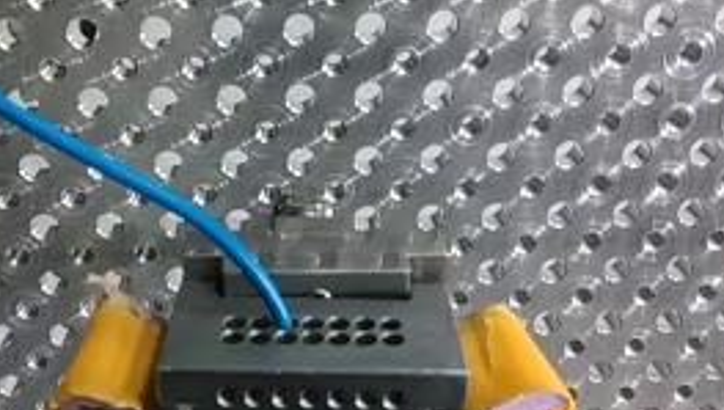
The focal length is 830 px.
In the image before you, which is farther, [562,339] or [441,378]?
[562,339]

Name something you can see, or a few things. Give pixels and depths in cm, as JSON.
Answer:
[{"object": "grey connector", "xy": [315, 339], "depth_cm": 11.7}, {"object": "desk", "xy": [560, 64], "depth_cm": 24.2}, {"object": "perforated table", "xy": [601, 64], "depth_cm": 24.4}]

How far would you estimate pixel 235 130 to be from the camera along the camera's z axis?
0.242m

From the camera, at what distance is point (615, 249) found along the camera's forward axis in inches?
10.65

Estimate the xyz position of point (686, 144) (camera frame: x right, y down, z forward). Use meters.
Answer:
(0.096, -0.018, 0.257)

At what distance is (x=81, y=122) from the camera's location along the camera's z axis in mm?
237

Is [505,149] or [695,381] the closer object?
[505,149]

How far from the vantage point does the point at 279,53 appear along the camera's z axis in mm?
234

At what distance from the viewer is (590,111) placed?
0.249 meters

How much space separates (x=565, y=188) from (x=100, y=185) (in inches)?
5.58

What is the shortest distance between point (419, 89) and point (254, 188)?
0.058 metres

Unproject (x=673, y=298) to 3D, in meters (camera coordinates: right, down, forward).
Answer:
(0.101, 0.031, 0.280)

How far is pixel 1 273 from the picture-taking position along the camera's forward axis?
0.256 metres

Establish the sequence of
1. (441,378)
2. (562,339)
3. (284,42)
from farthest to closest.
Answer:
(562,339) → (284,42) → (441,378)

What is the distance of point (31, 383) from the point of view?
274mm

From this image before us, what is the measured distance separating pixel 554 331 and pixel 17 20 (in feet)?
0.634

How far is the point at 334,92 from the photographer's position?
240 mm

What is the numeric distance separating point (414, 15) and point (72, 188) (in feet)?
0.372
